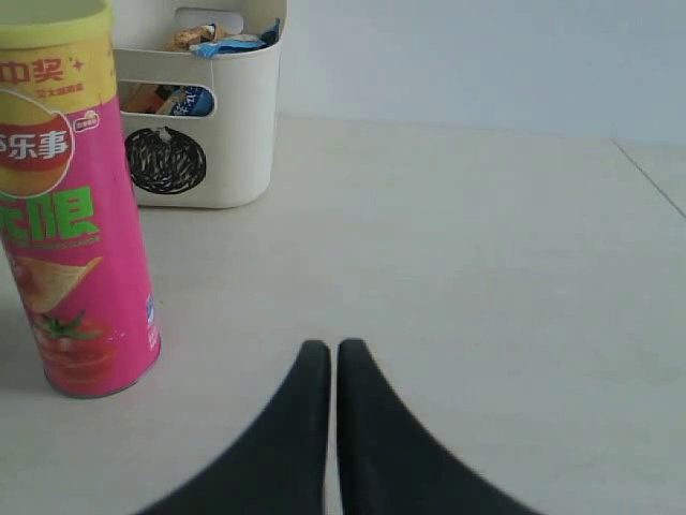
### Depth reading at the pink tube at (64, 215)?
241 mm.

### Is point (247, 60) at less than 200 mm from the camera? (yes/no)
no

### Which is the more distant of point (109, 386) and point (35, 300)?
That's point (109, 386).

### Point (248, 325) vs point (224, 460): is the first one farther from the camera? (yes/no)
yes

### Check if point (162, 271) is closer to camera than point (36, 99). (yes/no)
no

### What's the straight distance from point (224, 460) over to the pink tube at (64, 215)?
Around 206 mm, point to point.

